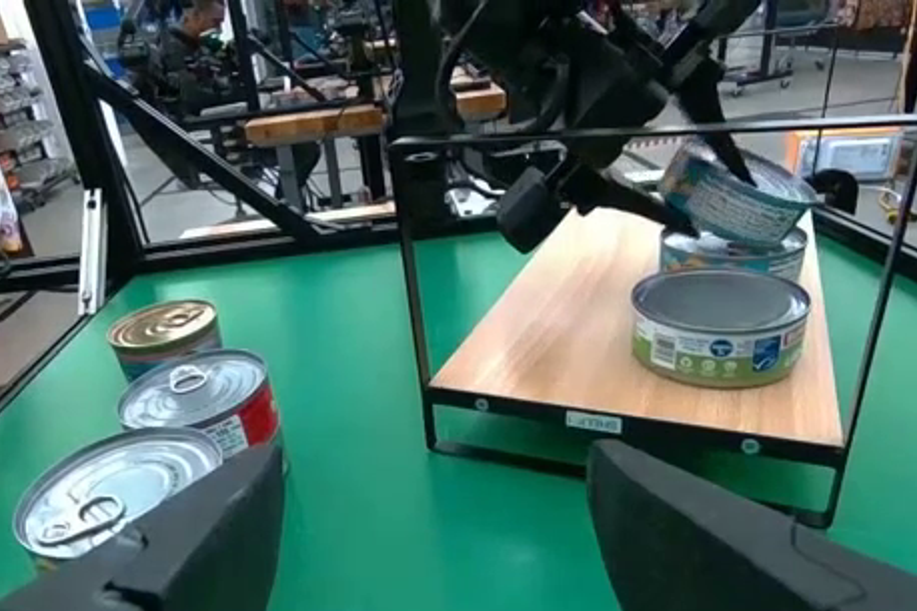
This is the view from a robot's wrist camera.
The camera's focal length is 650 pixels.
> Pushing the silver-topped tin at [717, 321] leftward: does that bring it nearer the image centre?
Yes
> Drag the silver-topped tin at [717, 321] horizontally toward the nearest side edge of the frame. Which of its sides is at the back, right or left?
Left
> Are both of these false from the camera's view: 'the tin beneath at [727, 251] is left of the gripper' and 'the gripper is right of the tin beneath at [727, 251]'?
Yes
